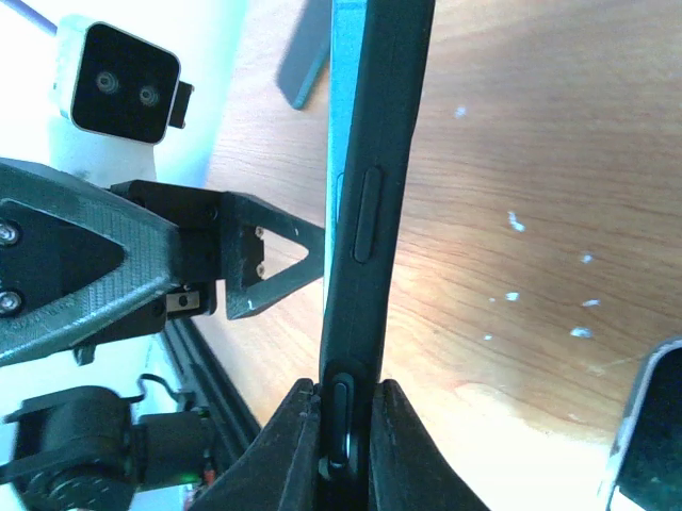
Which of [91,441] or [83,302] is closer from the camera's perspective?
[83,302]

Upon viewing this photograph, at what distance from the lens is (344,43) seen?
7.4cm

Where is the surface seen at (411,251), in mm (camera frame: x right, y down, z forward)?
(38, -1, 225)

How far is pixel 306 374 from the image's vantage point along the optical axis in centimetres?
29.1

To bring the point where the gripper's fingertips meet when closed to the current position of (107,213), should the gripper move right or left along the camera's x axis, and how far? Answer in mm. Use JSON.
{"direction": "left", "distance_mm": 65}

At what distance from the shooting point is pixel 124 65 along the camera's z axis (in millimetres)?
171

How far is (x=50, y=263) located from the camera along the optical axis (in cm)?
13.5

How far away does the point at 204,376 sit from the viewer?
1.440 feet

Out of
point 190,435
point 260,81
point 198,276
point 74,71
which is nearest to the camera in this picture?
point 74,71

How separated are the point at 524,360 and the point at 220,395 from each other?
1.015 feet

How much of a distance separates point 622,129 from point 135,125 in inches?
7.72

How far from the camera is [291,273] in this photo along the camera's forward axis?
18.3cm

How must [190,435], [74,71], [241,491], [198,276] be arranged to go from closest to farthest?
[241,491]
[74,71]
[198,276]
[190,435]

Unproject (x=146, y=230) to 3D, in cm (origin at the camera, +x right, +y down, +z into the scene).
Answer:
(-5.0, -0.6, 10.7)

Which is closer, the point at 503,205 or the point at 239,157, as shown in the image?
the point at 503,205

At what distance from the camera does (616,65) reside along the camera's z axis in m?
0.15

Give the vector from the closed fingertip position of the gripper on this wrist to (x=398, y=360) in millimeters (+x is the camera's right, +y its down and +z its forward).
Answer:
(29, 24, 127)

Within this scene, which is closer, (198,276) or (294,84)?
(198,276)

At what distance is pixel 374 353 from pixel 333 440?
1.9 cm

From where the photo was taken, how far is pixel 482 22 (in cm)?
20.7

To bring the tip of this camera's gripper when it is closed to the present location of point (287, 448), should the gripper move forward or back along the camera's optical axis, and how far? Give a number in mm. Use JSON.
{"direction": "back", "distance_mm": 33}

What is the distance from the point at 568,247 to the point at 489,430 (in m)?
0.08

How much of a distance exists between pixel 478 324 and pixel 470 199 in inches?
2.31

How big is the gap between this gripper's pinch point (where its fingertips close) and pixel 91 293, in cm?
7.6

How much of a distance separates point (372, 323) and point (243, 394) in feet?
1.08

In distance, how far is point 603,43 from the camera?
15.7 cm

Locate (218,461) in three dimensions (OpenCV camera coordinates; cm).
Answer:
(-10.6, 18.1, 36.0)
